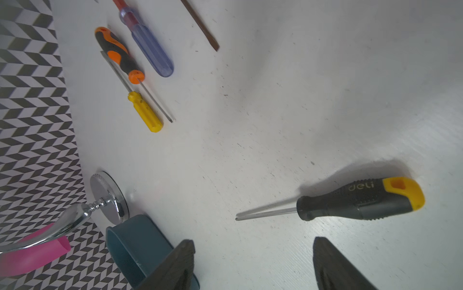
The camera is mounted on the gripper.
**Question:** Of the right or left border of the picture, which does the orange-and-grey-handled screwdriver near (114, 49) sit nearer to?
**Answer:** Left

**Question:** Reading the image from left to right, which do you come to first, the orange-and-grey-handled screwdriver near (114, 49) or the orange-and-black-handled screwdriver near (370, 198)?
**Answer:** The orange-and-grey-handled screwdriver

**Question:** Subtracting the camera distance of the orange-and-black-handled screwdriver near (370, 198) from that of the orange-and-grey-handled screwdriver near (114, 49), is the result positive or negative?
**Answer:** Positive

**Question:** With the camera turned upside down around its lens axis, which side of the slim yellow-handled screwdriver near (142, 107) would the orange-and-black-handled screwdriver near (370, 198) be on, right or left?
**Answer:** Left

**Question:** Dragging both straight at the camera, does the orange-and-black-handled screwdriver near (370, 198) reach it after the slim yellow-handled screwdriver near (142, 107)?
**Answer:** No

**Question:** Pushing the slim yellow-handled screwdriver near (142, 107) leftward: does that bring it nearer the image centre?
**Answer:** No

